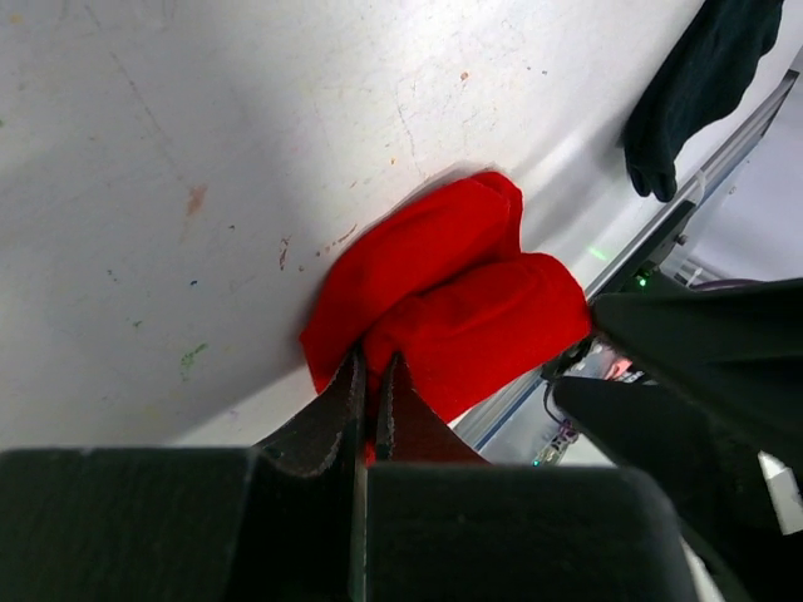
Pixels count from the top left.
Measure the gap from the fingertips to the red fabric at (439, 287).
That's about 0.029 meters.
